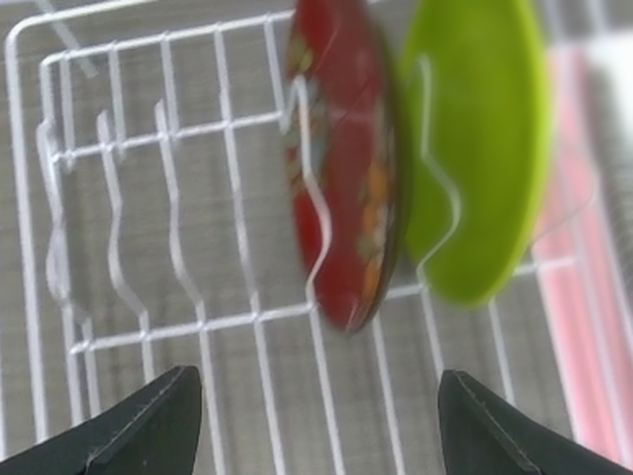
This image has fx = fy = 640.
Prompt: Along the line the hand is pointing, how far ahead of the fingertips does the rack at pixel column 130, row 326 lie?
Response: Roughly 14.1 centimetres.

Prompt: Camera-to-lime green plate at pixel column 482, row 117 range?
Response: Roughly 25.6 centimetres.

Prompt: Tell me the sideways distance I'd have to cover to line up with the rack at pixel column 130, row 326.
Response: Left: 10.9 centimetres.

